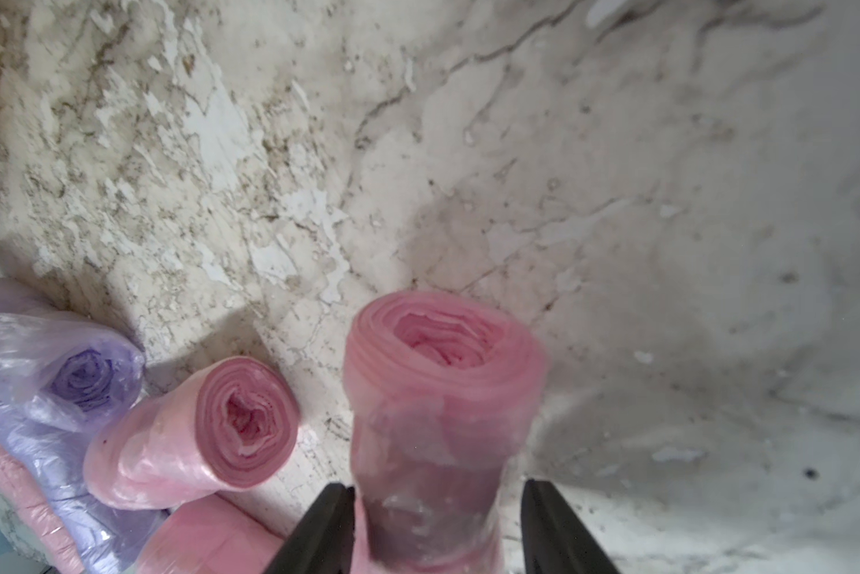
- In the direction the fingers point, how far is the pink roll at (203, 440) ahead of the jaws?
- Approx. 1.7 cm.
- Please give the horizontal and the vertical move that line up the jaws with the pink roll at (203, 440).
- 6.4 cm to the left / 0.3 cm up.
